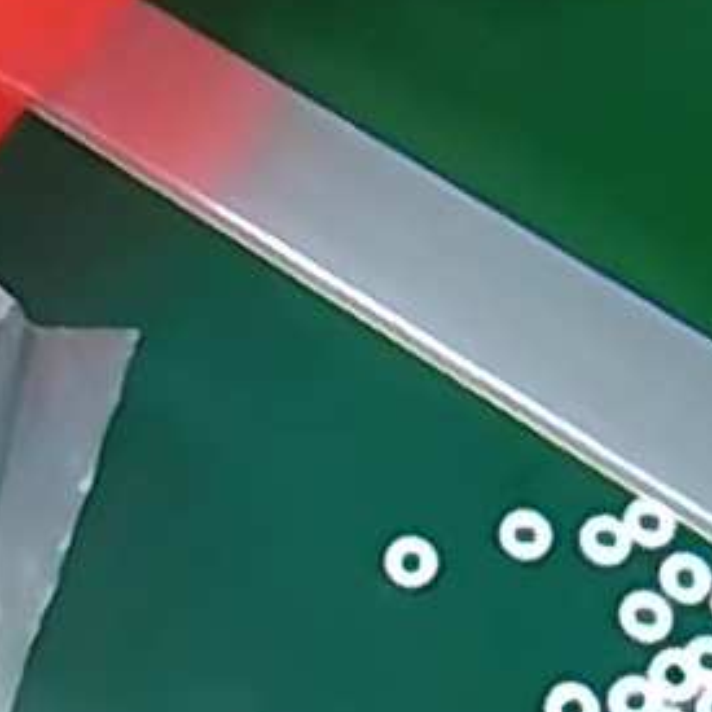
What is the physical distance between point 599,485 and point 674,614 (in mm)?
31

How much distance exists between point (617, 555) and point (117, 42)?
0.17 meters

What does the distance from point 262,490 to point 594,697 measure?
3.15 inches

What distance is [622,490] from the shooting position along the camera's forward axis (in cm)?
34.3

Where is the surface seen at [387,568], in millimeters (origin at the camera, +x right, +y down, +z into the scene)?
(6, 43, 333)

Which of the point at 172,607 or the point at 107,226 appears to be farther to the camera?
the point at 107,226

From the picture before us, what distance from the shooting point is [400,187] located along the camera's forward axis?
0.41 metres

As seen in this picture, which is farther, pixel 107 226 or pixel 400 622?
pixel 107 226

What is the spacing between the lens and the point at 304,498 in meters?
0.34

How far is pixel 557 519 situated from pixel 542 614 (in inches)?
0.82

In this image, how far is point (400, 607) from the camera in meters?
0.33

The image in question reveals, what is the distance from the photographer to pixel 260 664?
12.81 inches

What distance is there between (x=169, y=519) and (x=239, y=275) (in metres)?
0.06

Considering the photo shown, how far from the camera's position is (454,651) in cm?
32.7

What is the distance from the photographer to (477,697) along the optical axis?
0.32 metres

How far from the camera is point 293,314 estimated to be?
358 mm

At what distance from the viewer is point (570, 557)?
0.34m

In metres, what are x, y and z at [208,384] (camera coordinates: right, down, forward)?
(-0.032, 0.006, 0.350)

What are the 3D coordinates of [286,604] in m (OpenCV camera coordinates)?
(-0.014, 0.050, 0.331)

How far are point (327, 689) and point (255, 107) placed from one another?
0.15 m
